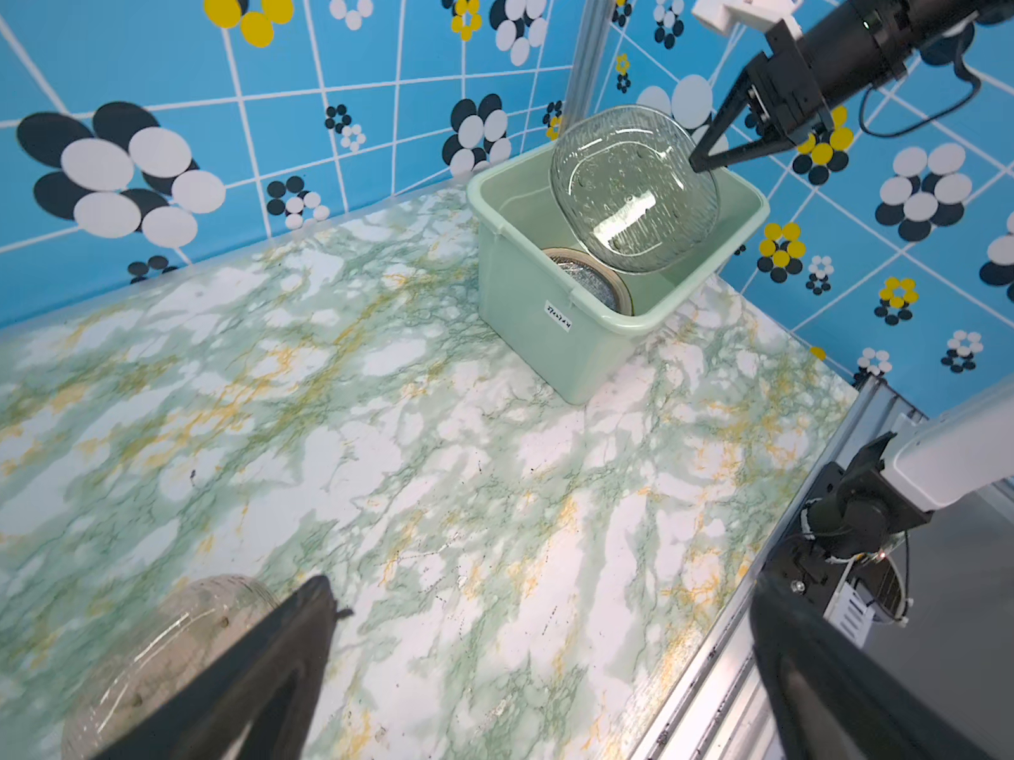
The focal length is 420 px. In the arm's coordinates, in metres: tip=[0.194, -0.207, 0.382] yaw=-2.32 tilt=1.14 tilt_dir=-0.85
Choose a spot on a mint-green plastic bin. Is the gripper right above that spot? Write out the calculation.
Mint-green plastic bin: at (575, 341)
Spot straight below the gripper: (456, 681)
Offset right in the image ≈ 0.094 m
Offset up in the image ≈ 0.280 m
Image right, in the arm's axes = (cos(yaw), sin(yaw)) = (cos(-2.32), sin(-2.32)) = (-0.681, -0.732)
Image up, in the arm's axes = (-sin(yaw), cos(yaw)) = (0.732, -0.681)
Move = offset right * image right + offset up * image up = 0.094 * (-0.681, -0.732) + 0.280 * (0.732, -0.681) = (0.141, -0.259) m
Target = tip + move = (0.194, -0.207) + (0.141, -0.259) = (0.335, -0.466) m
Length of the move = sqrt(0.141^2 + (-0.259)^2) = 0.295 m
Lined up (within 0.02 m)? 0.295 >= 0.02, so no
